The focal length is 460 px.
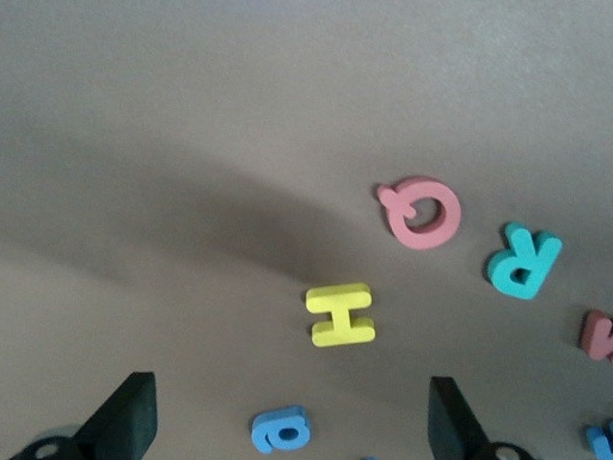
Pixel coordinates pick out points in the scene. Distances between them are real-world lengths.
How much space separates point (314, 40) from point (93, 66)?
91 mm

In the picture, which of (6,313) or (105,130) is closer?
(105,130)

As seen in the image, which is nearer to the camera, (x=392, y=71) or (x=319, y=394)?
(x=392, y=71)

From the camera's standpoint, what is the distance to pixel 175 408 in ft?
0.858

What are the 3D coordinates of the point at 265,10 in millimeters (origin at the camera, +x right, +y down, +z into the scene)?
(-16, -86, 180)

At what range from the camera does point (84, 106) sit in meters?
0.196

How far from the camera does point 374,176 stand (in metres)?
0.205

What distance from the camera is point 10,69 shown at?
7.52 inches

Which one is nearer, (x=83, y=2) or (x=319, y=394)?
(x=83, y=2)

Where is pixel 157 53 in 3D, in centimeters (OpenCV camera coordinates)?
(-6.0, -7.1, 18.7)

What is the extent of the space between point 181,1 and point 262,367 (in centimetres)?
17.8

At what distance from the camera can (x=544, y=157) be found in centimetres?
20.0

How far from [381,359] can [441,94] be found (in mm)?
137

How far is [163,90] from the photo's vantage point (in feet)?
0.633

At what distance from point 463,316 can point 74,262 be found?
0.193m

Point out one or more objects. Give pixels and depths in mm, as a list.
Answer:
- small blue lowercase letter (281, 429): 264 mm

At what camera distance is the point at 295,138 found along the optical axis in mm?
200

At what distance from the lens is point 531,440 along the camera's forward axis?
0.874ft
